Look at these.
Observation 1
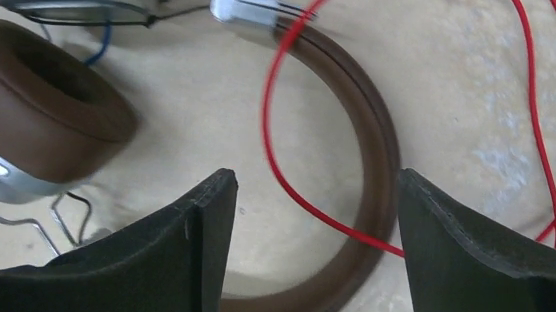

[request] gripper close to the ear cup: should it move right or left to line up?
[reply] Left
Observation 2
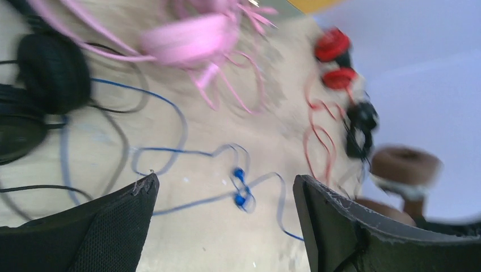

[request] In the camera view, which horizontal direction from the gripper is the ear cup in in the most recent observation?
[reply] Left
